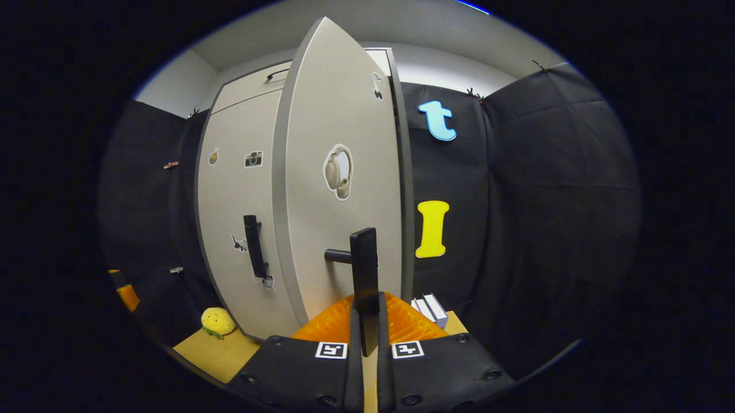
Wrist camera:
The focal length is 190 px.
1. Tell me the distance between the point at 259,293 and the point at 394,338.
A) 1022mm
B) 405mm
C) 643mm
B) 405mm
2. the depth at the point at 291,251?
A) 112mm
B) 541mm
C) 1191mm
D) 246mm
A) 112mm
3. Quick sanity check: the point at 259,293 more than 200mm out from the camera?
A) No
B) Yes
B) Yes
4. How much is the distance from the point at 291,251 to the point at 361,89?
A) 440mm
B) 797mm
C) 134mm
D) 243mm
D) 243mm
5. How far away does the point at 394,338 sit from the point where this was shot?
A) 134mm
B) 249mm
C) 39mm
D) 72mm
D) 72mm
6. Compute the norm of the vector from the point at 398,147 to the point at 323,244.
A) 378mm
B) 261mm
B) 261mm
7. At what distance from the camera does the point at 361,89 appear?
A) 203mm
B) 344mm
A) 203mm
